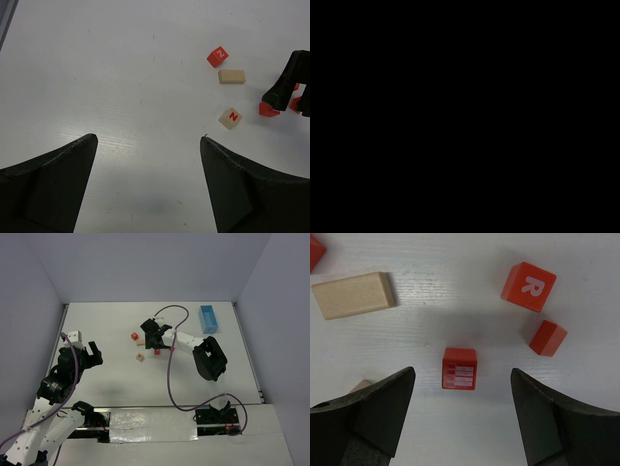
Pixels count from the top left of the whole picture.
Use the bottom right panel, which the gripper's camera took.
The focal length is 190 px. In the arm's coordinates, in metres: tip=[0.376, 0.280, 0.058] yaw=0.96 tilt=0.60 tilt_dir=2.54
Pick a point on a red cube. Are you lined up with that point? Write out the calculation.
Red cube: at (459, 368)
Where the gripper would land, going straight down: (462, 366)
Gap right in the picture ≈ -0.003 m
Gap up in the picture ≈ -0.003 m
Picture right, in the arm's axes = (cos(yaw), sin(yaw)) = (cos(0.96), sin(0.96)) = (0.574, 0.819)
Picture up, in the arm's axes = (-sin(yaw), cos(yaw)) = (-0.819, 0.574)
Move = gap right · picture right + gap up · picture up = -0.003 · (0.574, 0.819) + (-0.003) · (-0.819, 0.574) = (0.001, -0.004) m
Goal = tip + move = (0.376, 0.280) + (0.001, -0.004) = (0.377, 0.276) m
Length of the move = √(0.001² + (-0.004)²) = 0.004 m
Lined up (within 0.02 m)? 0.004 < 0.02, so yes
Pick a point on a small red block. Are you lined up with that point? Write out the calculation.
Small red block: at (547, 338)
Where the gripper would land, going straight down: (462, 366)
Gap right in the picture ≈ 0.073 m
Gap up in the picture ≈ 0.023 m
Picture right, in the arm's axes = (cos(yaw), sin(yaw)) = (cos(0.96), sin(0.96)) = (0.574, 0.819)
Picture up, in the arm's axes = (-sin(yaw), cos(yaw)) = (-0.819, 0.574)
Move = gap right · picture right + gap up · picture up = 0.073 · (0.574, 0.819) + 0.023 · (-0.819, 0.574) = (0.023, 0.073) m
Goal = tip + move = (0.376, 0.280) + (0.023, 0.073) = (0.399, 0.353) m
Length of the move = √(0.023² + 0.073²) = 0.077 m
Lined up (within 0.02 m)? 0.077 ≥ 0.02, so no
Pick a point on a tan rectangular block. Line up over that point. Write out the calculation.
Tan rectangular block: at (353, 295)
Where the gripper would land, going straight down: (462, 366)
Gap right in the picture ≈ -0.092 m
Gap up in the picture ≈ 0.058 m
Picture right, in the arm's axes = (cos(yaw), sin(yaw)) = (cos(0.96), sin(0.96)) = (0.574, 0.819)
Picture up, in the arm's axes = (-sin(yaw), cos(yaw)) = (-0.819, 0.574)
Move = gap right · picture right + gap up · picture up = -0.092 · (0.574, 0.819) + 0.058 · (-0.819, 0.574) = (-0.100, -0.042) m
Goal = tip + move = (0.376, 0.280) + (-0.100, -0.042) = (0.276, 0.238) m
Length of the move = √((-0.100)² + (-0.042)²) = 0.108 m
Lined up before the move (within 0.02 m)? 0.108 ≥ 0.02, so no
